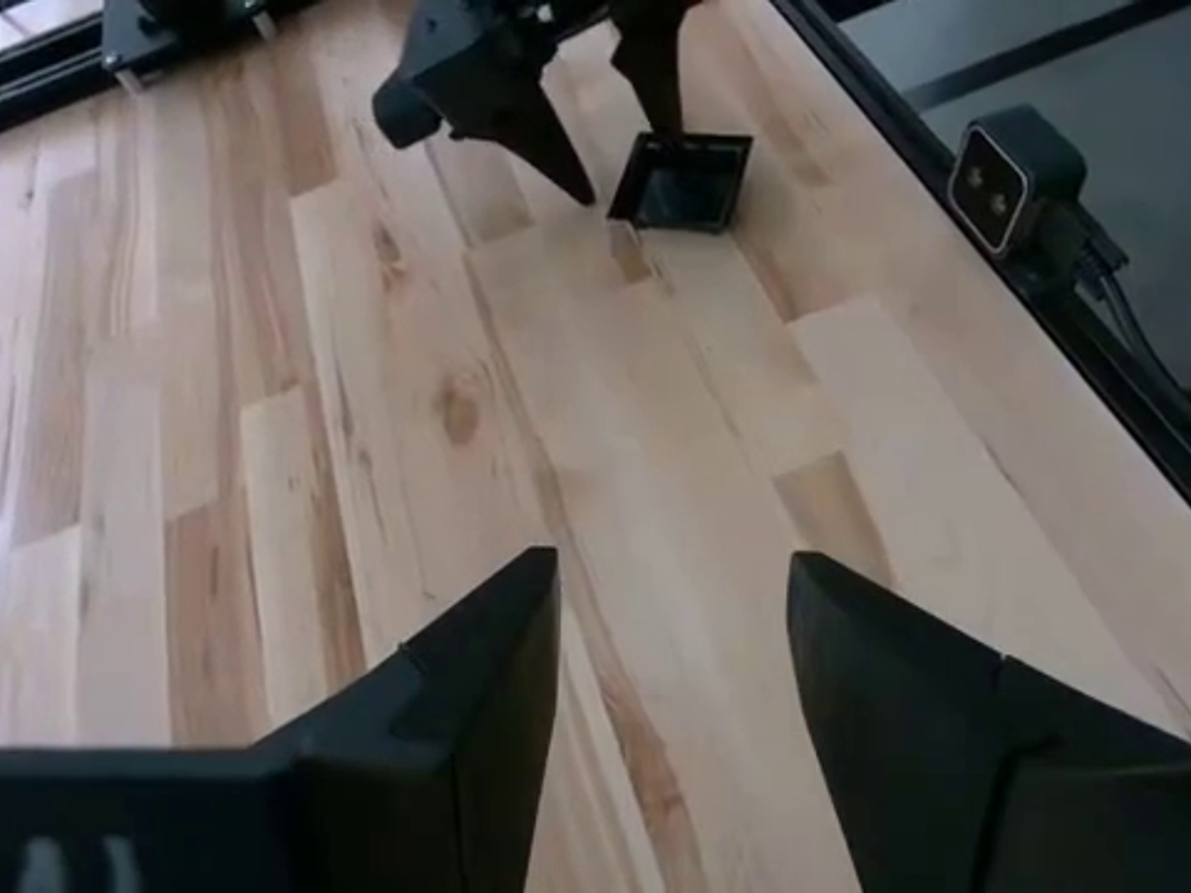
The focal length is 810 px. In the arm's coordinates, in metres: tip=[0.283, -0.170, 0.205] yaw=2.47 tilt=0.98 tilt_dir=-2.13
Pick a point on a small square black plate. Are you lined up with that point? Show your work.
Small square black plate: pixel (676, 194)
Spot straight below the gripper: (749, 847)
Gap right in the picture ≈ -0.006 m
Gap up in the picture ≈ 0.295 m
Picture right, in the arm's axes = (cos(yaw), sin(yaw)) = (cos(2.47), sin(2.47)) = (-0.783, 0.622)
Picture up, in the arm's axes = (-sin(yaw), cos(yaw)) = (-0.622, -0.783)
Move = gap right × picture right + gap up × picture up = -0.006 × (-0.783, 0.622) + 0.295 × (-0.622, -0.783) = (-0.179, -0.235) m
Goal = tip + move = (0.283, -0.170) + (-0.179, -0.235) = (0.104, -0.405) m
Distance to move = √((-0.179)² + (-0.235)²) = 0.295 m
Lined up (within 0.02 m)? 0.295 ≥ 0.02, so no
